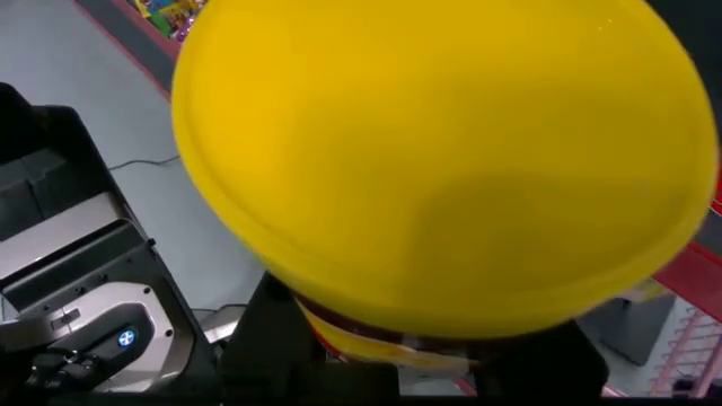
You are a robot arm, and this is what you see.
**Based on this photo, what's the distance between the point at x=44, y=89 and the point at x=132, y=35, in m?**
0.489 m

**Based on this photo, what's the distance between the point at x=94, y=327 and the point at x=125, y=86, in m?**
1.552 m

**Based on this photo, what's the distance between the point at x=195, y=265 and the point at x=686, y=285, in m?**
1.271 m

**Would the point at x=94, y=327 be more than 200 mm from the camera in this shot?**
Yes

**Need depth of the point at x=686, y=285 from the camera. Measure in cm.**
26.2 cm

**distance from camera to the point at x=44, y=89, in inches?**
64.6 in

